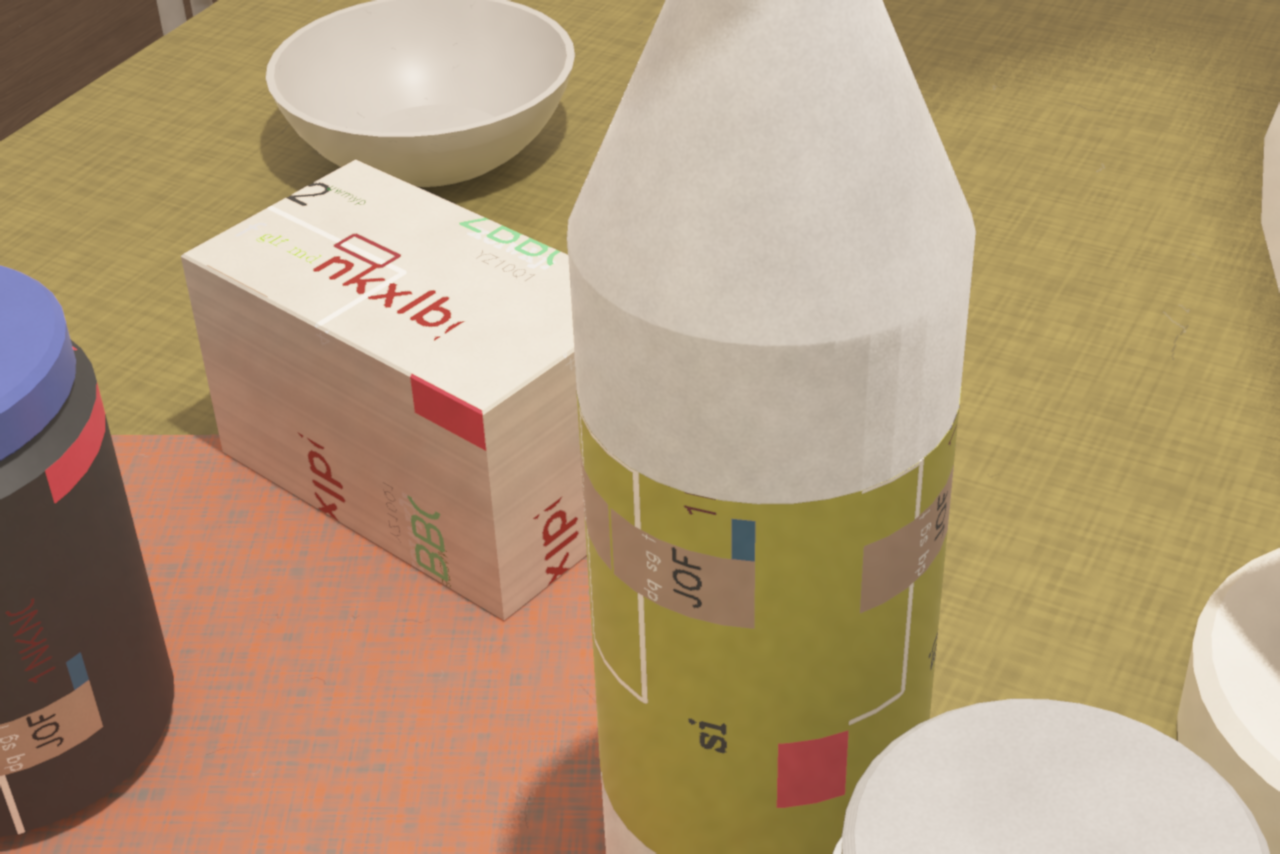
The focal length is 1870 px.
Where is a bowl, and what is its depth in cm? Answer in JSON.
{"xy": [423, 85], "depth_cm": 77.4}
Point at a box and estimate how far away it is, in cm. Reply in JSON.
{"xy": [402, 377], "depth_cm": 50.6}
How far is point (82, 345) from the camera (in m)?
0.652
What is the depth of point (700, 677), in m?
0.375
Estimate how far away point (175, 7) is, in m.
2.089
